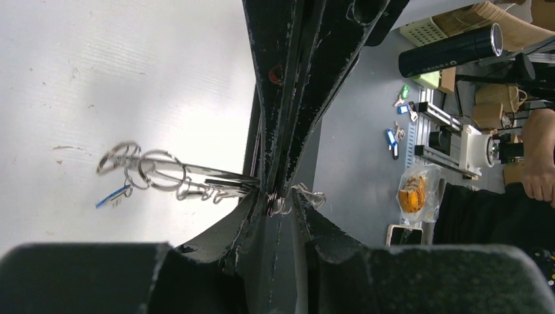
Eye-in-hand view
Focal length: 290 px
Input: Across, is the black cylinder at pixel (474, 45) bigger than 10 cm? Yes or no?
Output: No.
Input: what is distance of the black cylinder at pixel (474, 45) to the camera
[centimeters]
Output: 61.0 cm.
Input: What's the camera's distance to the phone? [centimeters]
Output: 73.0 cm.
